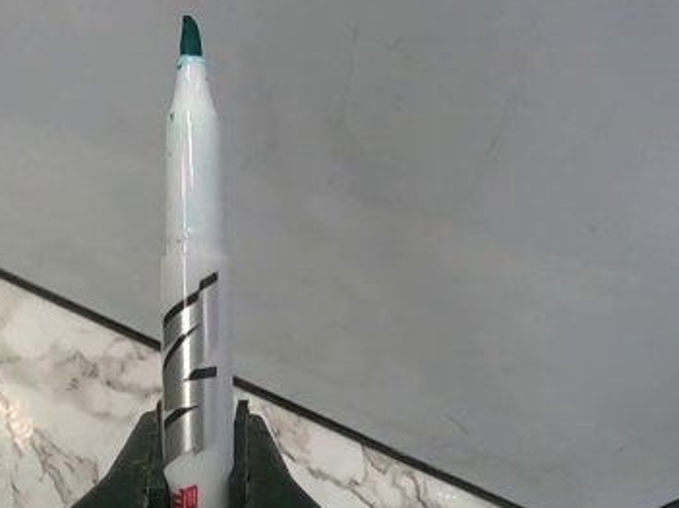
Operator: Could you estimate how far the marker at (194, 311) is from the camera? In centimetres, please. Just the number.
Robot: 12.2
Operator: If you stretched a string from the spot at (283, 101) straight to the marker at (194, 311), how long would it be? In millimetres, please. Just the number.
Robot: 195
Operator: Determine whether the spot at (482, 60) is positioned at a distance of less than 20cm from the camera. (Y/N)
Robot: N.
